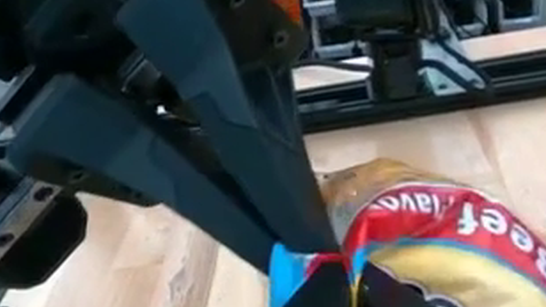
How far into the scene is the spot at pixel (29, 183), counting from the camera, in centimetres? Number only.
16.9
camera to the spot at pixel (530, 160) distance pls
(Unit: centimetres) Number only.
48.5
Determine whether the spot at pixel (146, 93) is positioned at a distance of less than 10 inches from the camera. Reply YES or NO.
YES
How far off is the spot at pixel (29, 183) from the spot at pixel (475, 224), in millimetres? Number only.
125
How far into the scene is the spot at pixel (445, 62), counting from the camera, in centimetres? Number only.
59.6
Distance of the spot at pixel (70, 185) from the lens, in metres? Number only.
0.153
